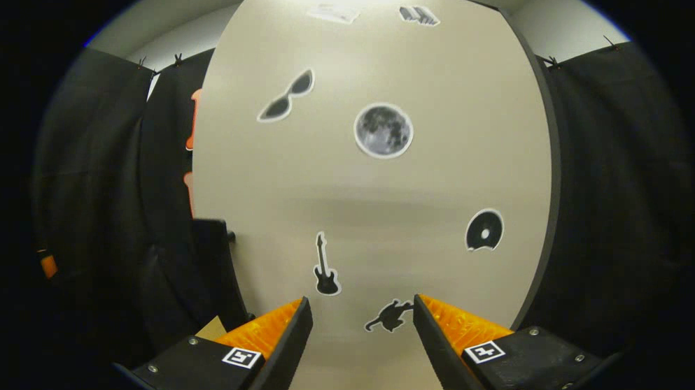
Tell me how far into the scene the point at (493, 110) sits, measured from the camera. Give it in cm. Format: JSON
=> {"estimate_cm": 18}
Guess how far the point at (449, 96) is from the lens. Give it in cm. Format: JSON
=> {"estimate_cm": 18}
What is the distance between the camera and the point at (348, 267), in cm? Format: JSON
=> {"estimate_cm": 21}
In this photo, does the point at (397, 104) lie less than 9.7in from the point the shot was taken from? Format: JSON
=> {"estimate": true}
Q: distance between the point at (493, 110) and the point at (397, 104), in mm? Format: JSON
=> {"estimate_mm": 103}
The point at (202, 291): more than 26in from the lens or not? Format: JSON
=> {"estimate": true}
